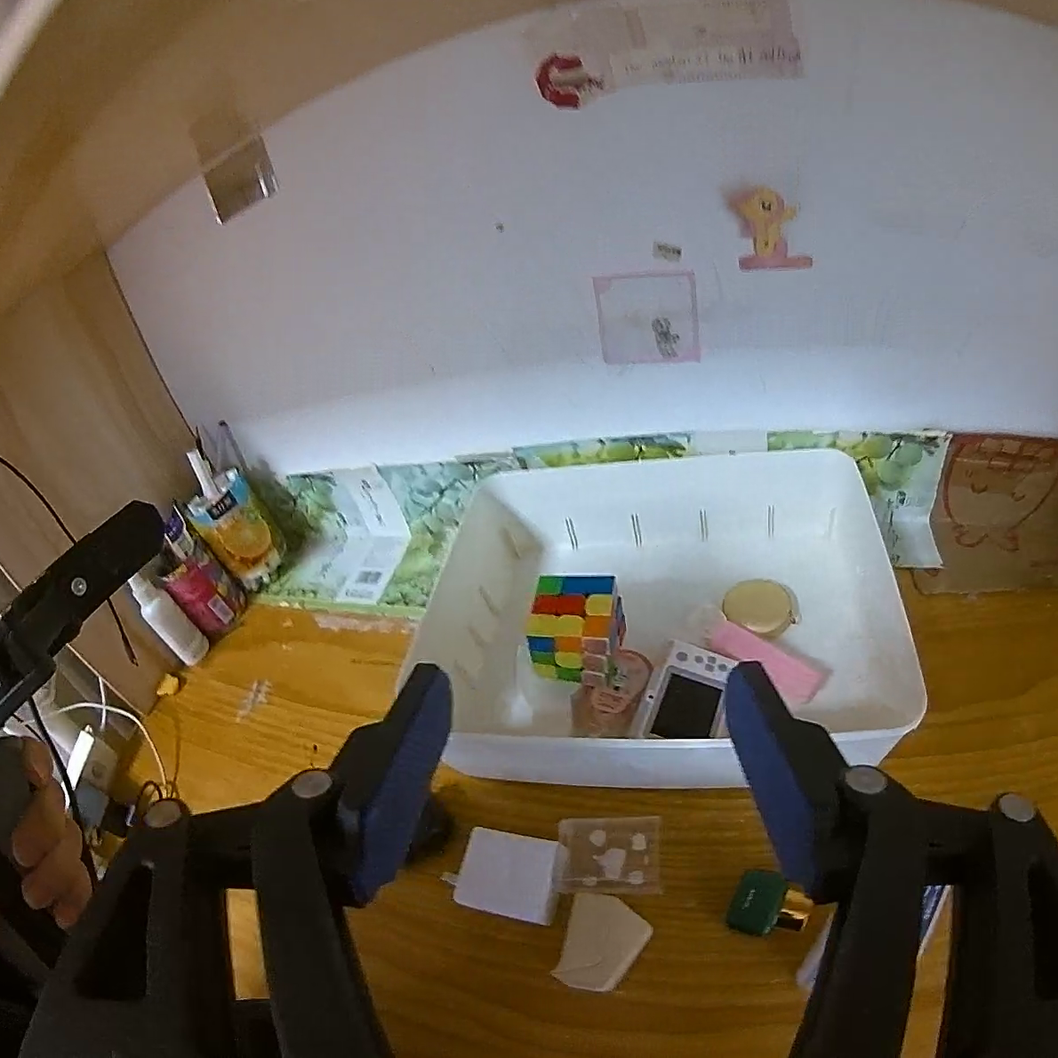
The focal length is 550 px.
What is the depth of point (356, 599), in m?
0.522
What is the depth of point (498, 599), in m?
0.467
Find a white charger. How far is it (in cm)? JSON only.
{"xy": [509, 874], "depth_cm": 27.3}
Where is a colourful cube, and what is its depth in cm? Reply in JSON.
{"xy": [574, 625], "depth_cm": 34.9}
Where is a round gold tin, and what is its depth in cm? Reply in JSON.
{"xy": [761, 605], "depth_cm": 39.8}
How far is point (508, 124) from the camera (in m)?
0.286
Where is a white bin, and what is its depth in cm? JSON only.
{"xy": [894, 614], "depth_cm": 29.4}
